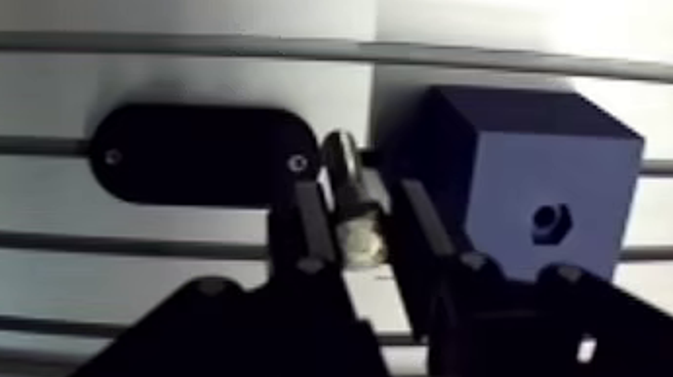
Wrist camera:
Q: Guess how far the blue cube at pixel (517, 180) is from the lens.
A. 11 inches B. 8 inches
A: A
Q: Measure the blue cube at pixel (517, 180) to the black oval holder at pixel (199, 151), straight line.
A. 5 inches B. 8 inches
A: A
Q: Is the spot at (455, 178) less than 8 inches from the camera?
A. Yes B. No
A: B
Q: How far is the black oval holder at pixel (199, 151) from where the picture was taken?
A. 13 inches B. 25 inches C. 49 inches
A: A
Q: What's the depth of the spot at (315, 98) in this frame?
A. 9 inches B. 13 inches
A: B
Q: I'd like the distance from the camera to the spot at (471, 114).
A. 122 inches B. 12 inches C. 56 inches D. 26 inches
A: B
